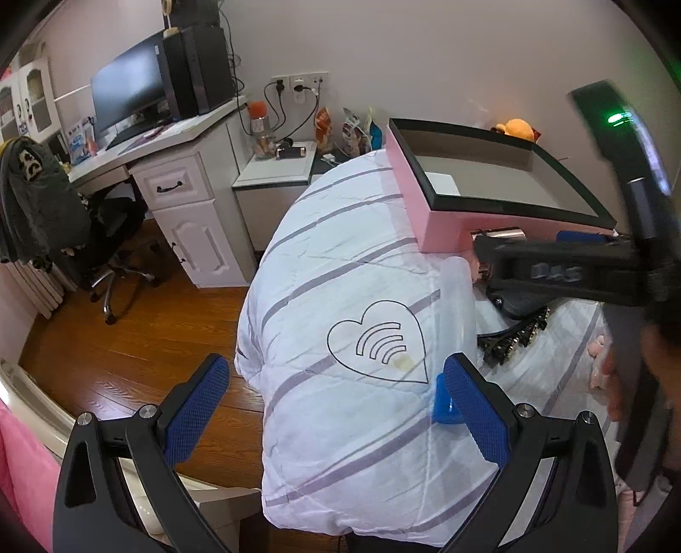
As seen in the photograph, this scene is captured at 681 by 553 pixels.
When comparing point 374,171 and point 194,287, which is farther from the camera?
point 194,287

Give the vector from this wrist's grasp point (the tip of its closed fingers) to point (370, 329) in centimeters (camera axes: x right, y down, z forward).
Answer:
(2.5, -0.2, 4.4)

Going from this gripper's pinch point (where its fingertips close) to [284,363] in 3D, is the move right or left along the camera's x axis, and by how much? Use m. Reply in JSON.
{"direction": "left", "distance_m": 0.033}

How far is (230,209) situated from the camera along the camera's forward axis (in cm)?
91.8

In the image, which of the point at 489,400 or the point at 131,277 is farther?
the point at 131,277

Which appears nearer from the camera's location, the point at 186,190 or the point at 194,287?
the point at 186,190

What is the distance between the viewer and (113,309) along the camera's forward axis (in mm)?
1076

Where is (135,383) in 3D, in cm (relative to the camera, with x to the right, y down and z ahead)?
(-85.8, 44.3, 82.1)

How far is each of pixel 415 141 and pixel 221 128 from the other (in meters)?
0.75

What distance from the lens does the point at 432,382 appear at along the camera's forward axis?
148mm

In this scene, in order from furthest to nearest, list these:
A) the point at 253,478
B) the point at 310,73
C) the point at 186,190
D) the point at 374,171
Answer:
1. the point at 310,73
2. the point at 186,190
3. the point at 253,478
4. the point at 374,171

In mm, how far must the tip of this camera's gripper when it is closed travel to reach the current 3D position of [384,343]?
50

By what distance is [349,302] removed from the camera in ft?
0.62

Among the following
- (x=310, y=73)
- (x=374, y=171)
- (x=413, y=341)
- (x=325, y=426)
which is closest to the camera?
(x=325, y=426)

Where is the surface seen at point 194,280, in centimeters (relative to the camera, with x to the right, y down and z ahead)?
(-64.8, 0.1, 109.4)

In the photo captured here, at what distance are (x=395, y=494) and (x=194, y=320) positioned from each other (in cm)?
112.7

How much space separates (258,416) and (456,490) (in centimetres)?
81.2

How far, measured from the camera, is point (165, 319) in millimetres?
1033

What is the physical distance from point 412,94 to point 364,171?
93.6 centimetres

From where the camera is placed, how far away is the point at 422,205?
0.21 metres

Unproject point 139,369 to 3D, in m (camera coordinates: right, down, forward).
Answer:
(-0.853, 0.390, 0.863)

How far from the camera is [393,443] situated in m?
0.13

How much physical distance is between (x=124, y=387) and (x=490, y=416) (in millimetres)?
1292

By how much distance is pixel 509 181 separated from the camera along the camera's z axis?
318 mm

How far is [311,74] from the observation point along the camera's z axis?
0.87 m

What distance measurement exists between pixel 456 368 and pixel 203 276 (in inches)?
45.86

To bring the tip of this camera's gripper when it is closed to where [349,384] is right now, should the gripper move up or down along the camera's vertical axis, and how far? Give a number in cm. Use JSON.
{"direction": "down", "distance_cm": 2.9}
